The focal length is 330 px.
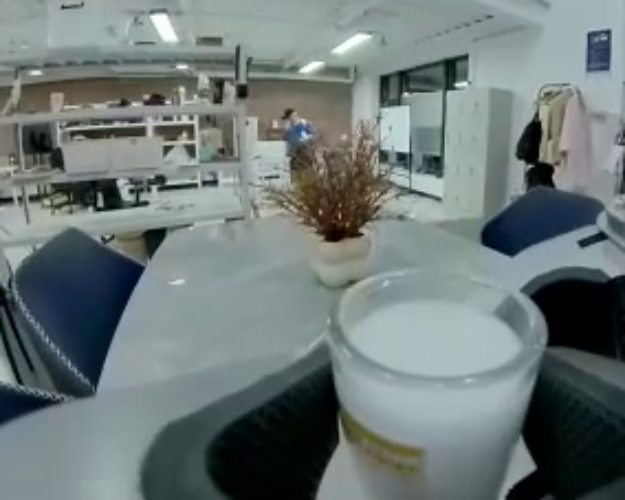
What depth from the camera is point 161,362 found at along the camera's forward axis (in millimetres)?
420

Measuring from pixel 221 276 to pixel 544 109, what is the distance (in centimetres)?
336.1

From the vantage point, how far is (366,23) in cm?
394.6

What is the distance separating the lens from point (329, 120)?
5.585 meters

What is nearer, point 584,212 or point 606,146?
point 584,212

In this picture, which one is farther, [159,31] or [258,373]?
[159,31]

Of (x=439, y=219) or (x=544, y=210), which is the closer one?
(x=544, y=210)

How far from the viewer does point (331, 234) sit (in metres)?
0.535

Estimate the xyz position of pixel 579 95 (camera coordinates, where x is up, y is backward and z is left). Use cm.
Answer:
(143.5, -219.5, -245.3)

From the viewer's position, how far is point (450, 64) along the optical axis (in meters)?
4.409

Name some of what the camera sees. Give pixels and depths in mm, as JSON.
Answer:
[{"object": "cup", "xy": [432, 384], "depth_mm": 65}]

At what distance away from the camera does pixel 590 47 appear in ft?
7.032

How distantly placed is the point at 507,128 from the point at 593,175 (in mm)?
1359

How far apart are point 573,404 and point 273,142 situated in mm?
5904

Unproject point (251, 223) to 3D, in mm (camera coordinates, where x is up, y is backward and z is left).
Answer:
(70, -955, 168)

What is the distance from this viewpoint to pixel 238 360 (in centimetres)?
41.6

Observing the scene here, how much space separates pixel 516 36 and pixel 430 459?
183.81 inches

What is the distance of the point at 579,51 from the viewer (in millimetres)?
2281
